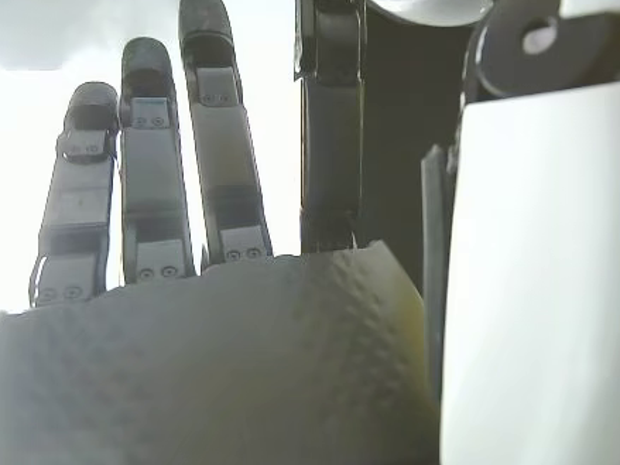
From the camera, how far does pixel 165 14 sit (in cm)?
33.4

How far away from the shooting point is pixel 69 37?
0.296 metres

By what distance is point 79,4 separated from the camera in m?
0.293

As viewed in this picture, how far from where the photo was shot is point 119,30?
315 millimetres
